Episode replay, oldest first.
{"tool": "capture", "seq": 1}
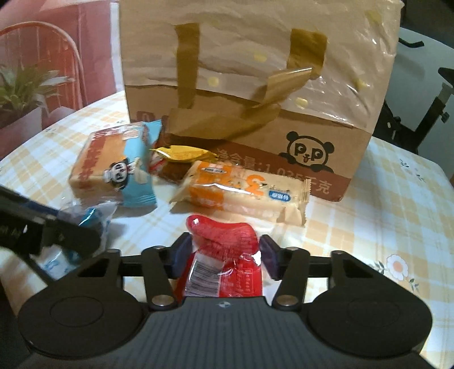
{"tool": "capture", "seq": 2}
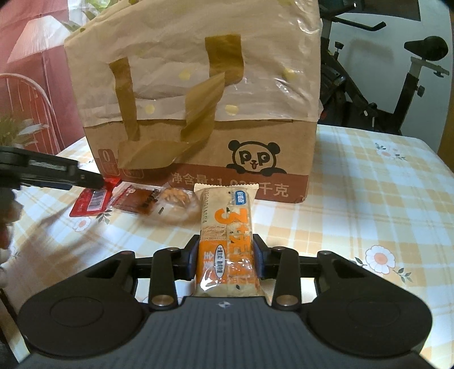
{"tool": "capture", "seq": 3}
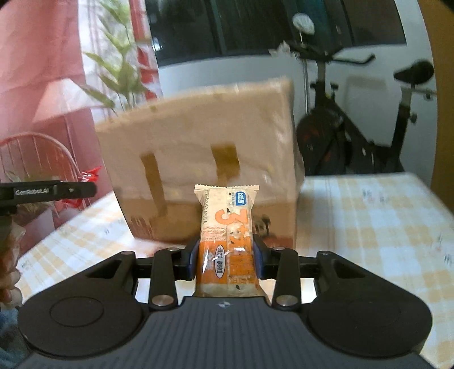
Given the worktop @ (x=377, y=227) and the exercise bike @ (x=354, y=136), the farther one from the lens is the exercise bike.
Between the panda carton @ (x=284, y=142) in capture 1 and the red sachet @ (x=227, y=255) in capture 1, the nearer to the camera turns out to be the red sachet.
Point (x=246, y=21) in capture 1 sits 0.13 meters from the camera.
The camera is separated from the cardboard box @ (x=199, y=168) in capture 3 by 0.25 meters.
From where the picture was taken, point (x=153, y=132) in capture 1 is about 0.23 meters away.
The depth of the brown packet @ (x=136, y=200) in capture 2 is 0.23 meters.
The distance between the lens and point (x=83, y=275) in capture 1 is 0.06 meters.
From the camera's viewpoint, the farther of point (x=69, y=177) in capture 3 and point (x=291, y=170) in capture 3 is point (x=69, y=177) in capture 3.
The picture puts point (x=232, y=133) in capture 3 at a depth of 0.22 meters.
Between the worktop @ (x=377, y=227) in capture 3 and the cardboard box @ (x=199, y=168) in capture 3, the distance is 0.28 meters.
